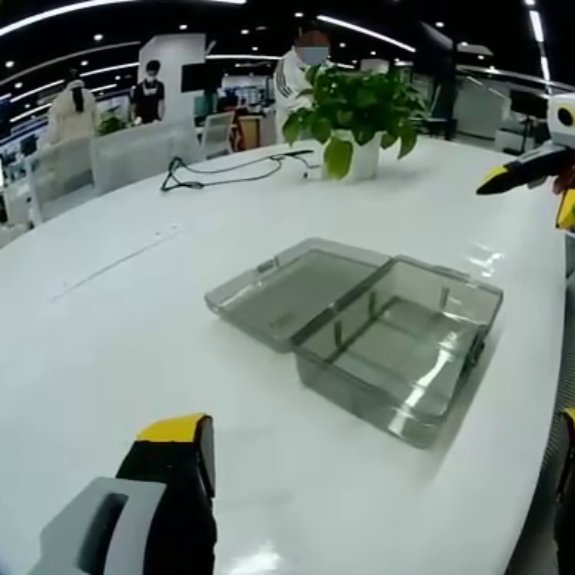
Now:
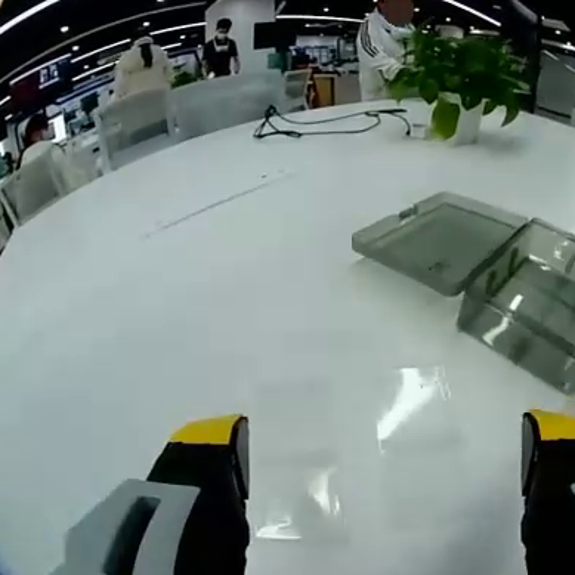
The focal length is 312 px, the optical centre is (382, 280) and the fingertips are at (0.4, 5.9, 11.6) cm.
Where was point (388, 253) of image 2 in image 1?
[236, 312]
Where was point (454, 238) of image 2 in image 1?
[311, 287]
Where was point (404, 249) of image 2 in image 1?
[254, 305]
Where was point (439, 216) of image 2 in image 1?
[304, 264]
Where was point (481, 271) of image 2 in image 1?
[321, 323]
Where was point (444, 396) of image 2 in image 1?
[273, 458]
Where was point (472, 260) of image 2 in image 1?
[313, 313]
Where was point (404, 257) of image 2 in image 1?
[247, 316]
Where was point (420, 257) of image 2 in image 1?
[264, 314]
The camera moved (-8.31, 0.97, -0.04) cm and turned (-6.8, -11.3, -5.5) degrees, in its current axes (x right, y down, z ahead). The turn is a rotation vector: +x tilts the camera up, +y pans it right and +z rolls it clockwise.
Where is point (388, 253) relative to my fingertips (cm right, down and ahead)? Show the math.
In image 1: (236, 312)
Lens distortion: too large to triangulate
Depth ~ 26.5 cm
Right of the camera = (x - centre x) * depth / focal length = (388 - 382) * 26.5 / 312 = 0.5 cm
Down from the camera = (y - centre y) * depth / focal length = (253 - 280) * 26.5 / 312 = -2.3 cm
From the fingertips = (right, down, depth) - fingertips = (0.5, -2.3, 26.5) - (0.4, 5.9, 11.6) = (0.1, -8.2, 14.9) cm
Would the fingertips close on that exact spot? no
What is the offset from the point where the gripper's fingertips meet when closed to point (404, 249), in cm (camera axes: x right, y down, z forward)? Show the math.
In image 1: (254, 305)
Lens distortion: too large to triangulate
Depth ~ 28.1 cm
Right of the camera = (x - centre x) * depth / focal length = (404 - 382) * 28.1 / 312 = 2.0 cm
Down from the camera = (y - centre y) * depth / focal length = (249 - 280) * 28.1 / 312 = -2.8 cm
From the fingertips = (right, down, depth) - fingertips = (2.0, -2.8, 28.1) - (0.4, 5.9, 11.6) = (1.6, -8.7, 16.5) cm
Would the fingertips close on that exact spot? no
